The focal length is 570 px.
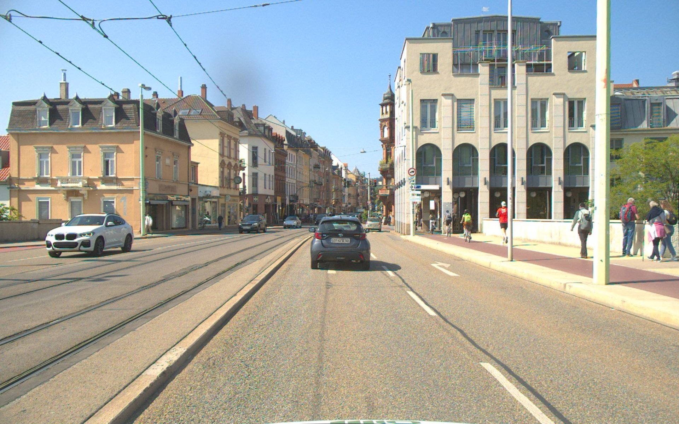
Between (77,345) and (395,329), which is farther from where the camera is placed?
(395,329)

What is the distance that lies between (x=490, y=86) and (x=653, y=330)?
127 ft

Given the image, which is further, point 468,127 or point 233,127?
point 233,127

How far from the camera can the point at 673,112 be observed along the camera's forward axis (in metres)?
45.1

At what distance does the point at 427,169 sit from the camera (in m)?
44.8

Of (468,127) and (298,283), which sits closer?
(298,283)

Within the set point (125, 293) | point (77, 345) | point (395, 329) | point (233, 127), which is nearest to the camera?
point (77, 345)

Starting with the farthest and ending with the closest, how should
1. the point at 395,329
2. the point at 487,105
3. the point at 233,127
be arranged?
the point at 233,127, the point at 487,105, the point at 395,329

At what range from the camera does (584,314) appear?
9285 millimetres

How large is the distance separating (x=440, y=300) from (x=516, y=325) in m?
2.55

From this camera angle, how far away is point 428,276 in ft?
49.0

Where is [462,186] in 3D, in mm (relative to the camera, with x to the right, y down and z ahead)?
(9239, -1642, 45005)

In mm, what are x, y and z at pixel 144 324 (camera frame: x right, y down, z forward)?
(-2679, 1473, 7609)

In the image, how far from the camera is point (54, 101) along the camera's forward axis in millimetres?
52320

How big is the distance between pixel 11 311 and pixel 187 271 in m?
6.63

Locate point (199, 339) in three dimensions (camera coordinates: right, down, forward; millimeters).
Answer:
(-1695, 1457, 6653)

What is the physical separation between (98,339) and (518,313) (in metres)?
6.27

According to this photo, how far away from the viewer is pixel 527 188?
4927 cm

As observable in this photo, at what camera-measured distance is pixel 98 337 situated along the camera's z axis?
274 inches

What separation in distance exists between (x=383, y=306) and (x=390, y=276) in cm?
497

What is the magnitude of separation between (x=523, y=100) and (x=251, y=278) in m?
36.3

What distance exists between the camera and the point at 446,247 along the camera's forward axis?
983 inches

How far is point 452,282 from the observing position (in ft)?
44.3
